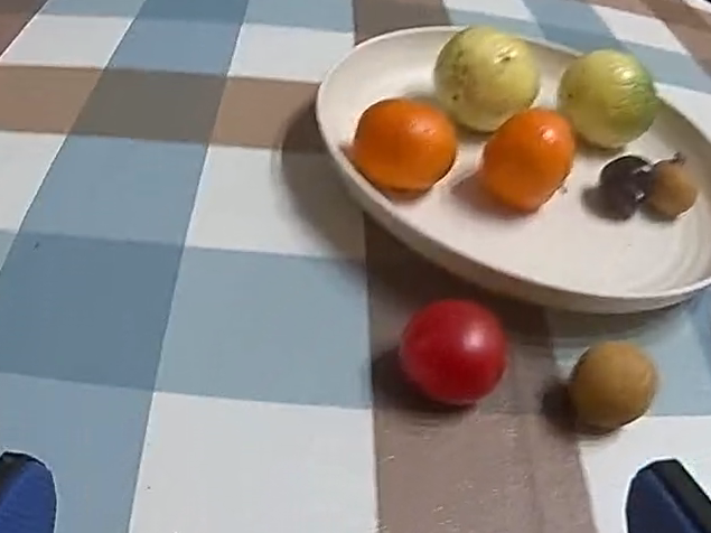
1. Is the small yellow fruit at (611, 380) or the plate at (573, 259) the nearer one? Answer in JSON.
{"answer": "small yellow fruit"}
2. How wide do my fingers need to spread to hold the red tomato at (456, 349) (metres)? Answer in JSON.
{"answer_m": 0.032}
